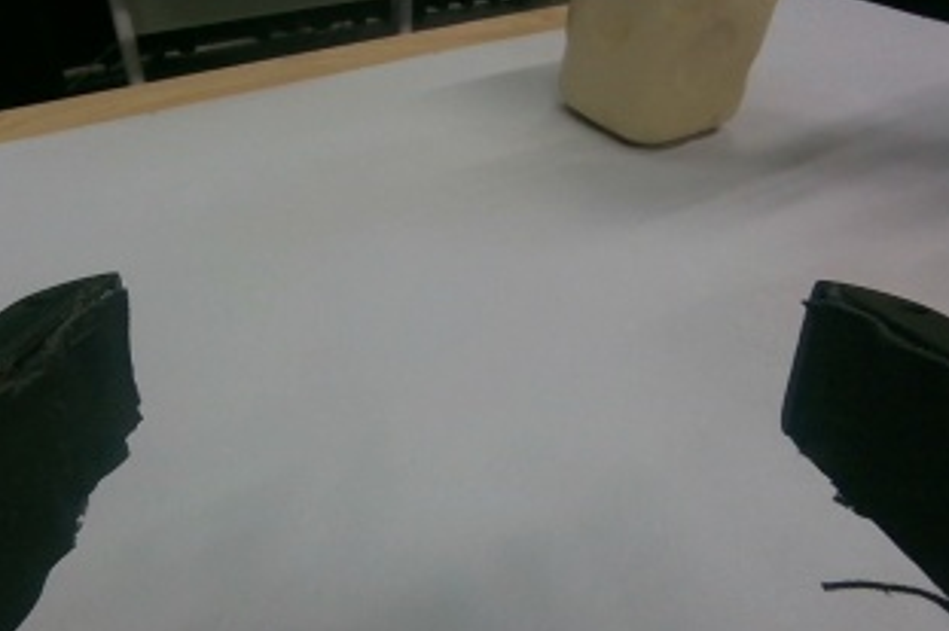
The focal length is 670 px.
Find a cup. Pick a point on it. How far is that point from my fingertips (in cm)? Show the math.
Where the fingertips would meet: pixel (453, 322), depth ~ 11.4 cm
Cup: pixel (675, 16), depth ~ 31.2 cm
Ahead = object depth - fingertip depth = 31.2 - 11.4 = 19.8 cm
Right of the fingertips ~ 12.2 cm
Down from the fingertips ~ -13.1 cm
Distance = sqrt(ahead**2 + right**2 + down**2) = sqrt(19.8**2 + 12.2**2 + (-13.1)**2) = 26.7 cm
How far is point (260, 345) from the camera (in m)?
0.24
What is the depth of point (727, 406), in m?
0.22
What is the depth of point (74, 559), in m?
0.18
